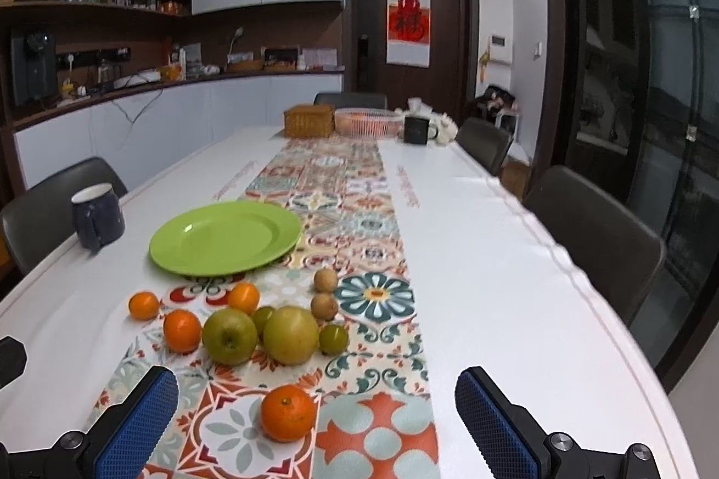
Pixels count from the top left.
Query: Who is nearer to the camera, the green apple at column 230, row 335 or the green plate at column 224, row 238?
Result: the green apple
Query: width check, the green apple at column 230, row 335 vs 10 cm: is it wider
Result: no
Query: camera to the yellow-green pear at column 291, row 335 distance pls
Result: 27.3 cm
